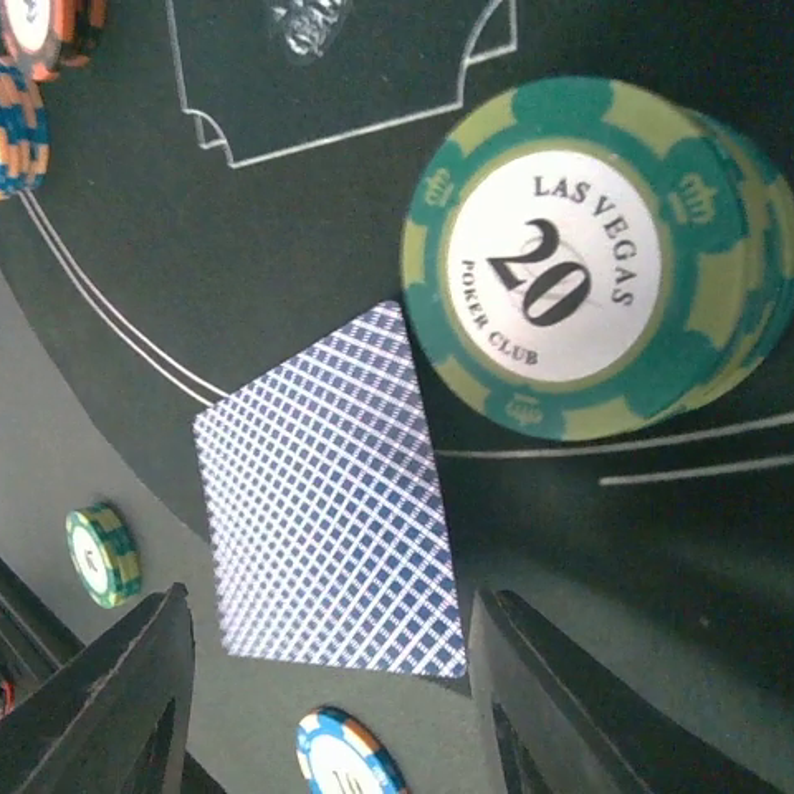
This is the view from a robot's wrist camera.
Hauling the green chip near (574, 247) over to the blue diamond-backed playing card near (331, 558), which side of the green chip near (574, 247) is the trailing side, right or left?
right
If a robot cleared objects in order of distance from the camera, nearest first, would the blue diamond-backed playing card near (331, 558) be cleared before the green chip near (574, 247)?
no
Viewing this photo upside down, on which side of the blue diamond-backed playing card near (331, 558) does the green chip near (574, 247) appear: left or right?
left
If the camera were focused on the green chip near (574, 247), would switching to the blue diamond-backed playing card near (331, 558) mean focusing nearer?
no
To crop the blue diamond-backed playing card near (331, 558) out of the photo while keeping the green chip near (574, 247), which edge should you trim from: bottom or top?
bottom
